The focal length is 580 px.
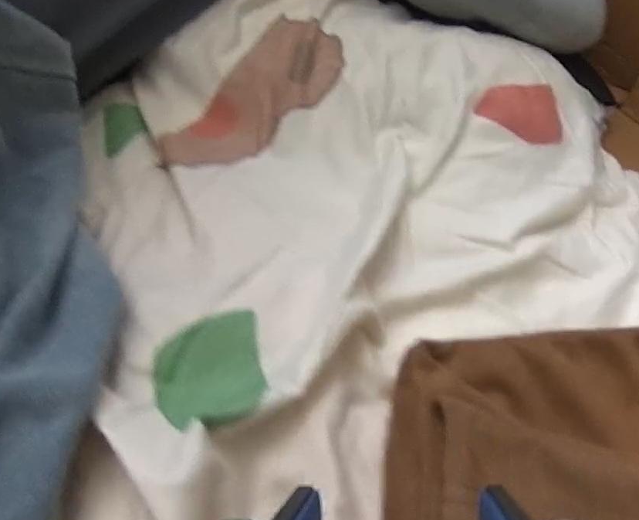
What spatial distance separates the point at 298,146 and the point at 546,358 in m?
0.20

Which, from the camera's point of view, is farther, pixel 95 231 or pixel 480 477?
pixel 95 231

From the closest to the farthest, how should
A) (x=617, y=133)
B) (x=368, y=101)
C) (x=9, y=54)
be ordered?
(x=9, y=54), (x=368, y=101), (x=617, y=133)

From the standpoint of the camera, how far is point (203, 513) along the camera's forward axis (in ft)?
0.60

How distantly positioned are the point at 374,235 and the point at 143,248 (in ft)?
0.39

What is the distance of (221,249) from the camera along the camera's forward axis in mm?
279

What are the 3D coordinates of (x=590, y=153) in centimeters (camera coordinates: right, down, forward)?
(19.7, -8.6, 38.5)

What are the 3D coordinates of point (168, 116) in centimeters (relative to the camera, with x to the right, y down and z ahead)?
(-10.2, -9.9, 36.8)

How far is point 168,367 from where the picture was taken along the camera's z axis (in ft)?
0.77

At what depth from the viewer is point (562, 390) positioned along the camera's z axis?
0.25 m

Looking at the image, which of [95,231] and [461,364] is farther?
[95,231]

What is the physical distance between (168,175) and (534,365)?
0.23 metres

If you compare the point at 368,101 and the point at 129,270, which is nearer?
the point at 129,270

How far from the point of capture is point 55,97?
0.30 m

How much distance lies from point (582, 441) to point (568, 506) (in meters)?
0.04

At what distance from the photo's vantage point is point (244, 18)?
38.7cm

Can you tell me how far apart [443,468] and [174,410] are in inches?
4.42

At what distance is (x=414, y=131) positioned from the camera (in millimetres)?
356

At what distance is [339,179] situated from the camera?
1.099 ft

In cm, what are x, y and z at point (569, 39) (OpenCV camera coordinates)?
(20.5, -19.9, 43.2)

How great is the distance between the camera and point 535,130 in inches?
14.57

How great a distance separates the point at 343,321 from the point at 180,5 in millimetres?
267

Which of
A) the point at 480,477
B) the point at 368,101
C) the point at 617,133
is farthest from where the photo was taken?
the point at 617,133
